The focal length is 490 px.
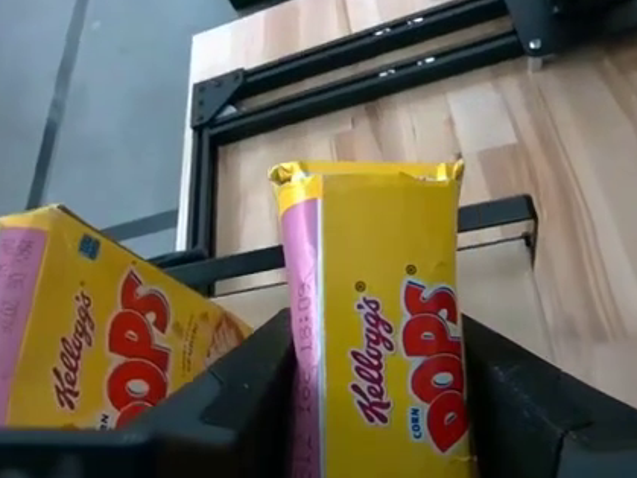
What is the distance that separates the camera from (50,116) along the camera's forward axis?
1.951 m

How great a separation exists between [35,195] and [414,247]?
198.6 cm

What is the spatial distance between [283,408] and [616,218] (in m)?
0.342

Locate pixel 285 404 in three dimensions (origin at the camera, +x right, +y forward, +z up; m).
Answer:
(-0.005, 0.079, -0.027)

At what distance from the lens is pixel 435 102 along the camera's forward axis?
1.432ft

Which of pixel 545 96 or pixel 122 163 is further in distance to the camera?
pixel 122 163

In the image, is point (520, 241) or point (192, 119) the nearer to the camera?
point (520, 241)

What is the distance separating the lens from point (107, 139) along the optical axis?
177.3 centimetres

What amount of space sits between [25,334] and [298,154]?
14.32 inches

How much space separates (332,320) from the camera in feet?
0.243

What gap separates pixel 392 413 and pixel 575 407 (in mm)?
25

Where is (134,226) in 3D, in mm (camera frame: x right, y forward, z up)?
(-571, 1540, 40)

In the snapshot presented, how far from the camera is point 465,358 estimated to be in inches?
3.29

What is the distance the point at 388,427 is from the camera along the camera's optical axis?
2.83 inches

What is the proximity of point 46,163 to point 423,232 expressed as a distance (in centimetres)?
204.5

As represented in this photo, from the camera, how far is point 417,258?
0.077 metres

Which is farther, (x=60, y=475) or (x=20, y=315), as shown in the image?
(x=20, y=315)

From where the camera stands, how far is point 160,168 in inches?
63.69

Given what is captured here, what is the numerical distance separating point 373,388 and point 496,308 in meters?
0.141

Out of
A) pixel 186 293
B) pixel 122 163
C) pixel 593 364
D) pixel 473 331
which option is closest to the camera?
pixel 473 331

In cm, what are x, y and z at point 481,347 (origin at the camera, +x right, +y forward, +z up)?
(2.8, 8.3, -1.9)

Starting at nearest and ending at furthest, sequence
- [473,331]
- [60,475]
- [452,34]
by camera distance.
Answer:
1. [60,475]
2. [473,331]
3. [452,34]

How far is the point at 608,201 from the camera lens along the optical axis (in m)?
0.347
